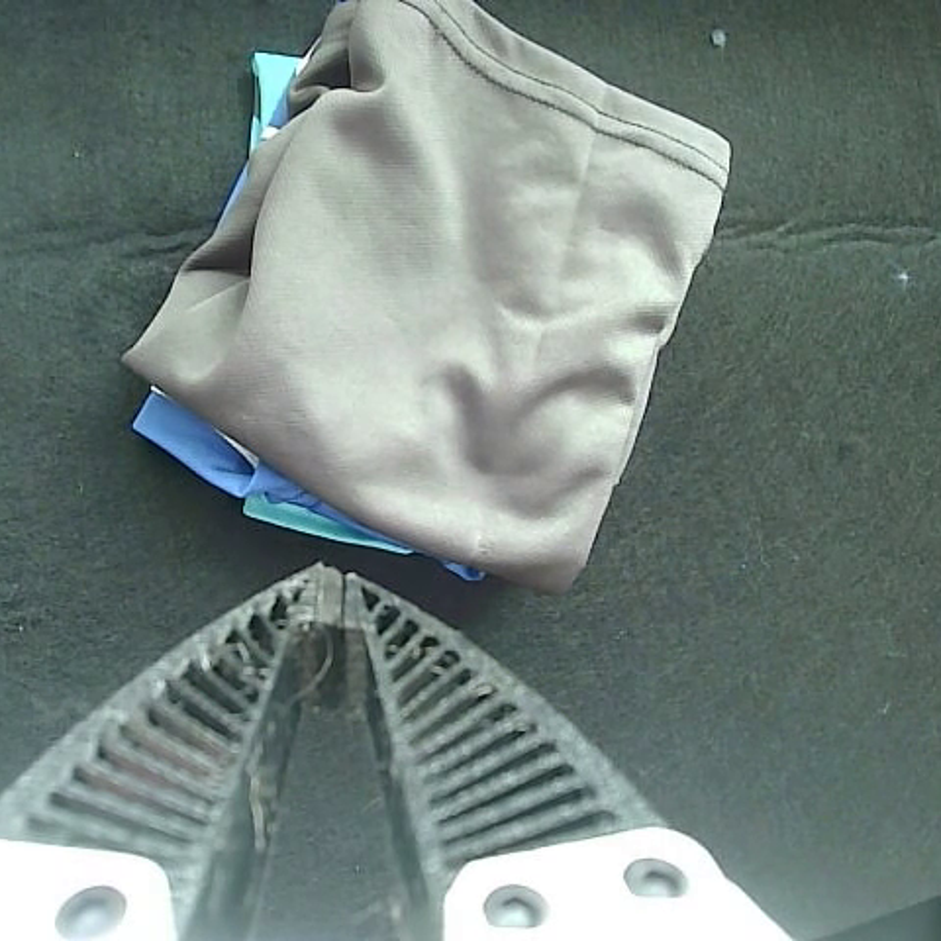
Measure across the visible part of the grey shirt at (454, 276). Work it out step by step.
True size ≈ 17.1 cm
Edge pixels: (331, 503), (570, 64)
Size in the image = sqrt((570 - 331)^2 + (503 - 64)^2) = 500 px
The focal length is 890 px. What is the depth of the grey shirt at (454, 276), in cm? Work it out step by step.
Distance from the camera = focal length * true size / size in the image = 890 * 17.1 / 500 = 30.4 cm
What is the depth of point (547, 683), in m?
0.355
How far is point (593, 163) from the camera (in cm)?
30.0
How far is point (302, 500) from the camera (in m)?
0.299
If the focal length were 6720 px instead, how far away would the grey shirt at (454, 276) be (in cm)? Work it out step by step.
Distance from the camera = focal length * true size / size in the image = 6720 * 17.1 / 500 = 229.8 cm
